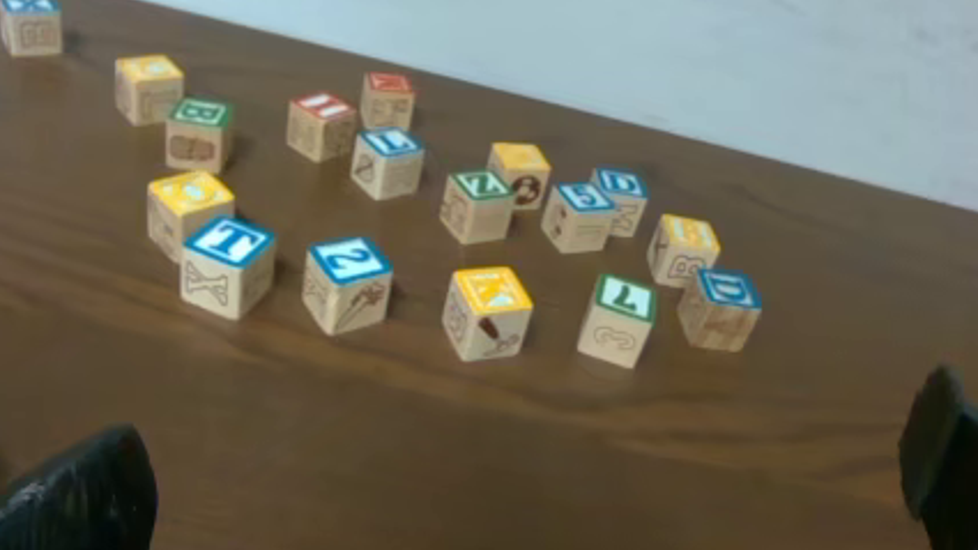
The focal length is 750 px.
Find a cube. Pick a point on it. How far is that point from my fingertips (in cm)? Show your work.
Where the fingertips would meet: pixel (513, 480), depth ≈ 9.5 cm
Cube: pixel (489, 304), depth ≈ 33.3 cm
Ahead = object depth − fingertip depth = 33.3 − 9.5 = 23.8 cm
Right of the fingertips ≈ -1.1 cm
Down from the fingertips ≈ 0.9 cm
Distance = √(ahead² + right² + down²) = √(23.8² + (-1.1)² + 0.9²) = 23.8 cm
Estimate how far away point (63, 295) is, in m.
0.320
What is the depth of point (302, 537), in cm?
25.4
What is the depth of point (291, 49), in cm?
58.5
